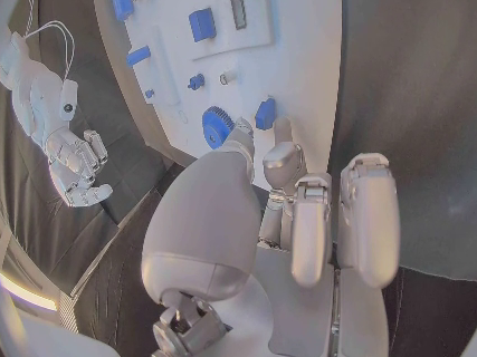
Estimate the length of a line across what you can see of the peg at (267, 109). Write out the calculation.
Physical size: about 2.7 cm
Opposite edges: (261, 129), (272, 98)
Size in pixels = sqrt((272 - 261)^2 + (129 - 98)^2) = 33 px
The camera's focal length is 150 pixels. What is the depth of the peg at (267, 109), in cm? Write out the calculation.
Distance = focal length * physical size / size in pixels = 150 * 2.7 / 33 = 12.3 cm
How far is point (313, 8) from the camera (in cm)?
7.8
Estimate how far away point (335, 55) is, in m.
0.09
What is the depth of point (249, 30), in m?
0.10
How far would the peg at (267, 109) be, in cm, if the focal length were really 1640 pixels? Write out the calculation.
Distance = focal length * physical size / size in pixels = 1640 * 2.7 / 33 = 134.2 cm
